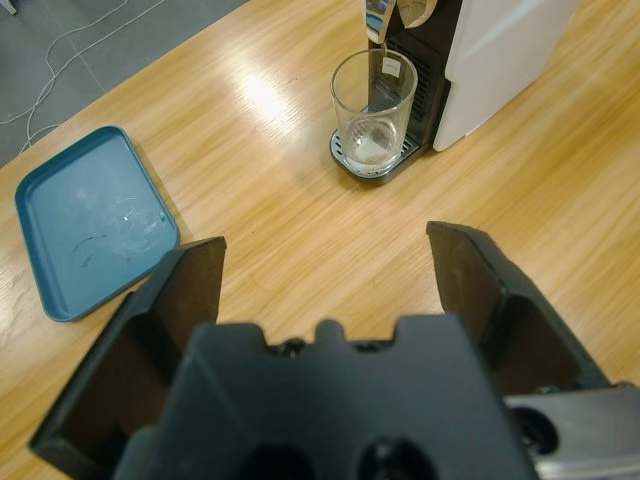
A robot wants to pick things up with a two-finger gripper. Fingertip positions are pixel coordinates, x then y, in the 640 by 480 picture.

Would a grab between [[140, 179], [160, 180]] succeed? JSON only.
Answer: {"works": false, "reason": "slips"}

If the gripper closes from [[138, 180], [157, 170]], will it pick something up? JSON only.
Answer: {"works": true}

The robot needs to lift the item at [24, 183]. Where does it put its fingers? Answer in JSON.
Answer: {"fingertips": [[140, 185], [160, 173]]}

